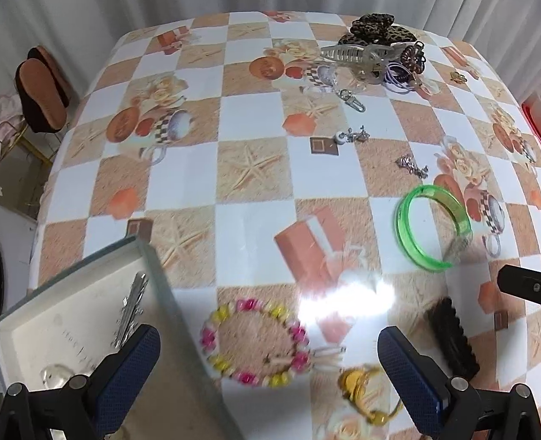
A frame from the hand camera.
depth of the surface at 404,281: 0.18 m
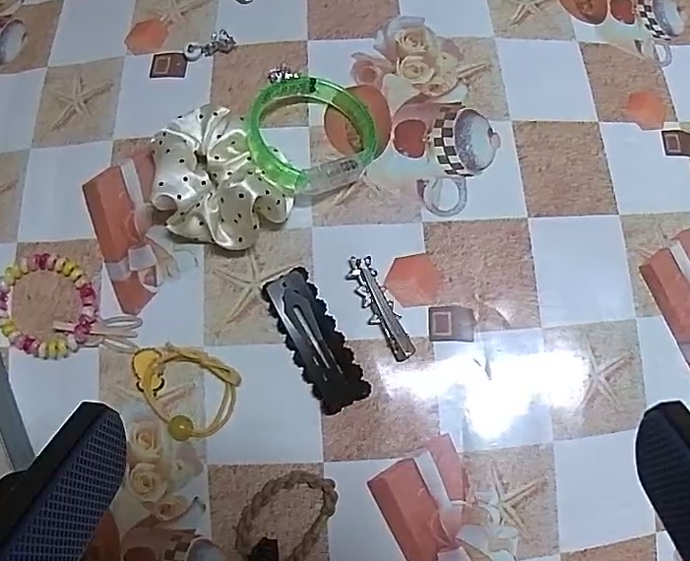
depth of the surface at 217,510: 0.31 m
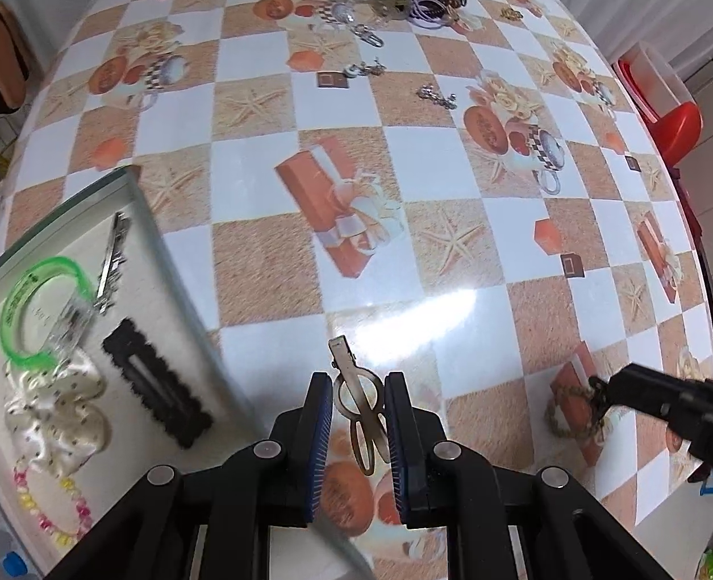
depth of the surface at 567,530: 0.05 m
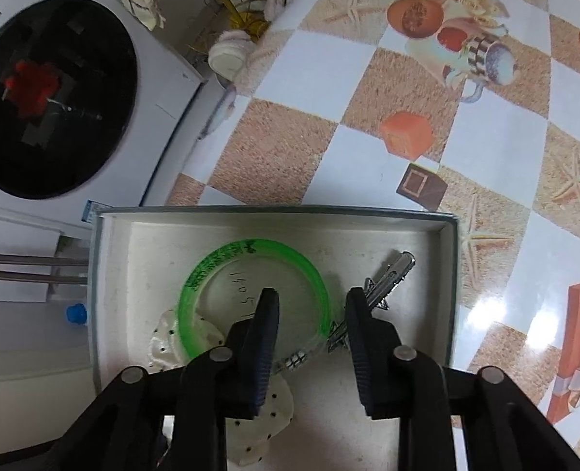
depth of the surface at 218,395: 0.07 m
